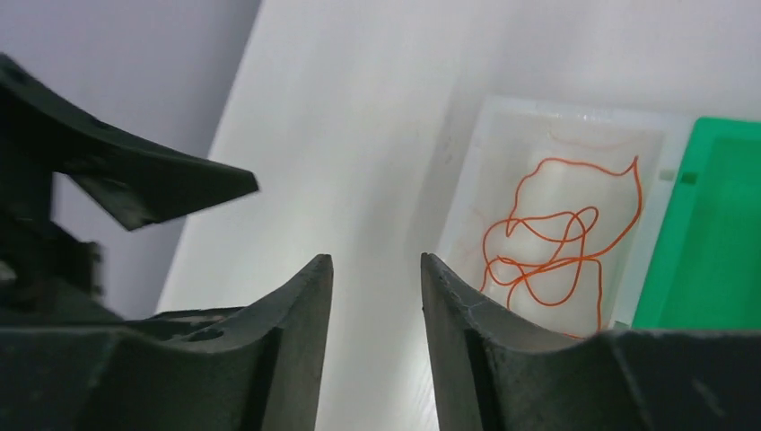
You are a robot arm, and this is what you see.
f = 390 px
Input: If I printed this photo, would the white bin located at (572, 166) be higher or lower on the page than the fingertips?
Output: higher
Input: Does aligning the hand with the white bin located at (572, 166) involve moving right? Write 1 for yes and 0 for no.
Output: 1
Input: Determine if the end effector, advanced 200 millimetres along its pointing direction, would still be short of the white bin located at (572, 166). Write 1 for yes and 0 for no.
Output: 0
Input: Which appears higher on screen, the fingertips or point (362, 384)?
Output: the fingertips
